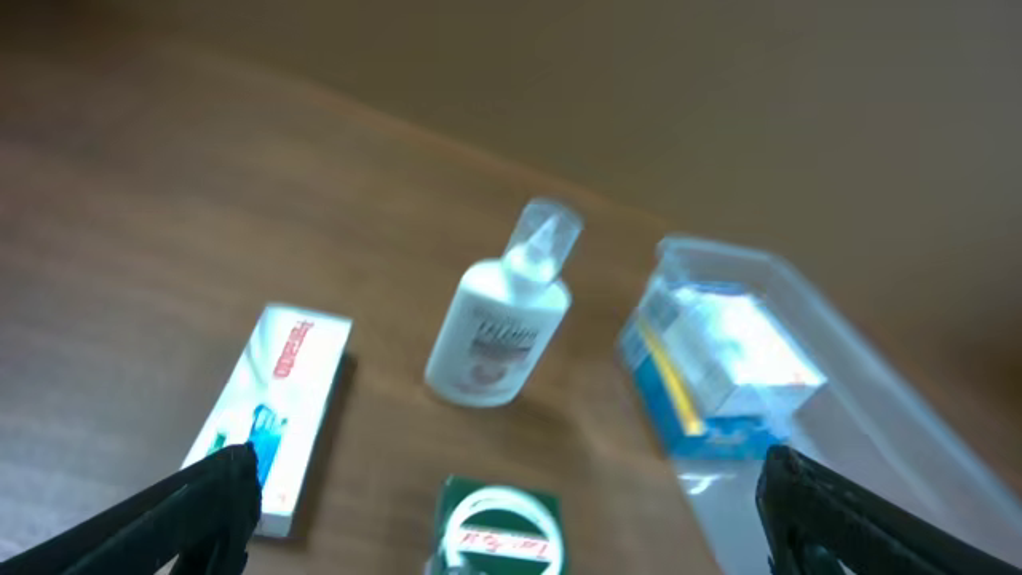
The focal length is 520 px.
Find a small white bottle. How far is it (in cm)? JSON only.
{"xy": [513, 297], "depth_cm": 27.1}
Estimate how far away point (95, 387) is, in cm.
25.8
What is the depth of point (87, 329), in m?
0.279
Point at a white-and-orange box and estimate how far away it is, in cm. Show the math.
Position in the image: (267, 414)
Endpoints: (217, 400), (318, 430)
Size in pixels = √((318 − 217)² + (430 − 400)²) = 105 px
Real size ≈ 5.0 cm
Distance from the camera = focal length × real size / size in pixels = 520 × 5.0 / 105 = 24.8 cm
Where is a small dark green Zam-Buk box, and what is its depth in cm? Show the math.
Position in the image: (499, 537)
Endpoints: (435, 525), (559, 525)
Size in pixels = 559 − 435 = 124 px
Real size ≈ 6.2 cm
Distance from the camera = focal length × real size / size in pixels = 520 × 6.2 / 124 = 26.0 cm
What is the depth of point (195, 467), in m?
0.080
